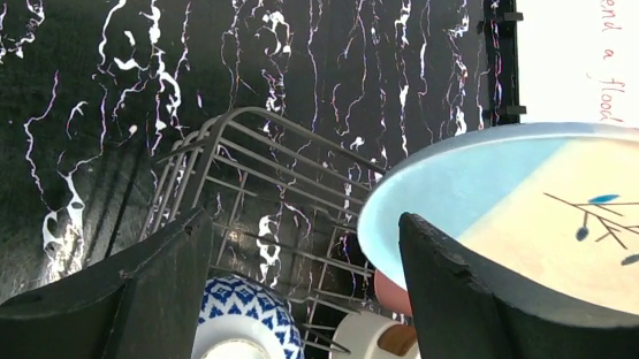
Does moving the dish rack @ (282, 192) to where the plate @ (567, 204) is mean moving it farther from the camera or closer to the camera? closer
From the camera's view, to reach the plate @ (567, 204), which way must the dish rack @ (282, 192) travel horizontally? right
